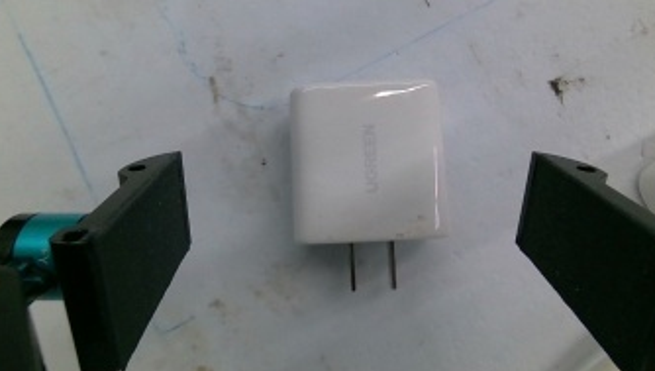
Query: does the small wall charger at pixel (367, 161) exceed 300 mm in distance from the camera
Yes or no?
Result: No.
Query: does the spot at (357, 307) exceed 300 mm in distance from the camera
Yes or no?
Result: No.
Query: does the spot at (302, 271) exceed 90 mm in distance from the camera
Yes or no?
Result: Yes.
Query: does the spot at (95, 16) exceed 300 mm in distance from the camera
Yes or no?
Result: No.
